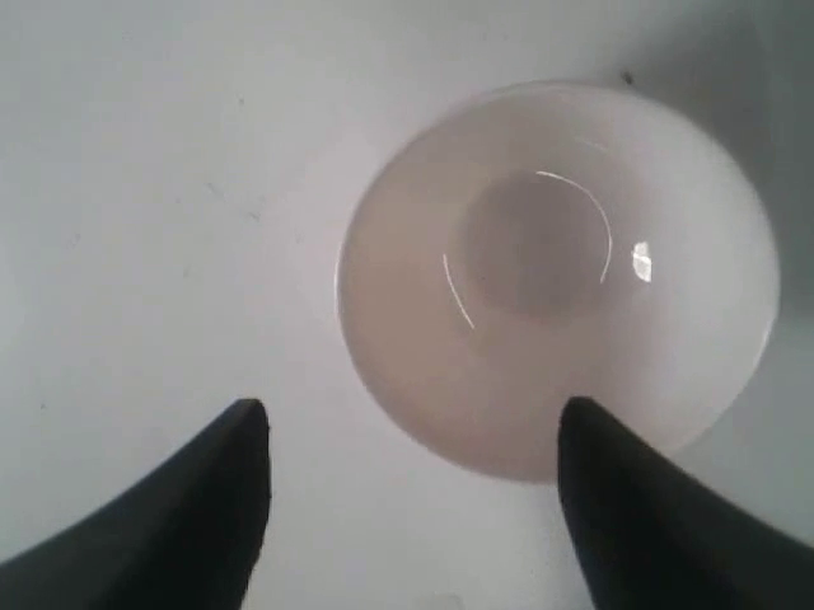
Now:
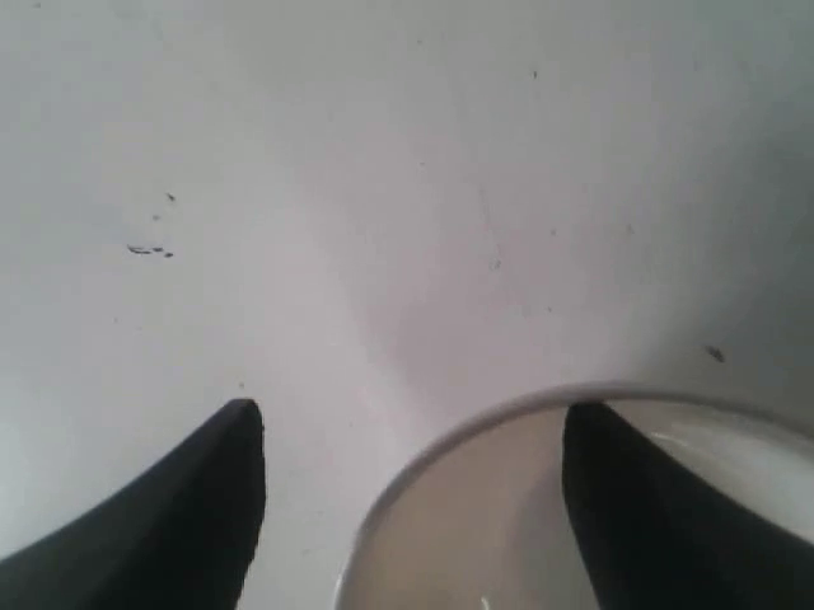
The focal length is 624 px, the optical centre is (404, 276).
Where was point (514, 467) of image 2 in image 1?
[466, 179]
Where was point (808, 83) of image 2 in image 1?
out of view
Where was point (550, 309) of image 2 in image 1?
[504, 48]
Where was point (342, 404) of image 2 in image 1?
[331, 128]
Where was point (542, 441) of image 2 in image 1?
[489, 159]
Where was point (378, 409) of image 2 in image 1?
[360, 133]
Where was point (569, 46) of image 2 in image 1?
out of view
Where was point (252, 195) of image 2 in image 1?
out of view
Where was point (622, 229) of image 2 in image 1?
out of view
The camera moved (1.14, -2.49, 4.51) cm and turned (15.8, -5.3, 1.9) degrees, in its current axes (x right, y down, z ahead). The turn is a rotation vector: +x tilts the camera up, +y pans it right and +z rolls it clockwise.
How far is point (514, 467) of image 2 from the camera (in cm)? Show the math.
Same point in image 1: (466, 179)
Lens distortion: small
With the camera's turn undone = (466, 179) rotated by (-15.8, 5.3, -1.9) degrees = (524, 349)
Shift in y = 349 - 467 = -118 px
Pixels from centre = 349 - 276 = 73 px
Depth = (focal length · move down - pixels from centre · move ahead) / shift = (624 · (-2.49) - 73 · 4.51) / (-118) = (-1553.76 - 329.23) / (-118) = -1882.99 / (-118) = 16.0 cm
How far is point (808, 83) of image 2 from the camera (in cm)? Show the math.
Same point in image 1: out of view, so can't triangulate
Estimated depth ≈ 14.2 cm
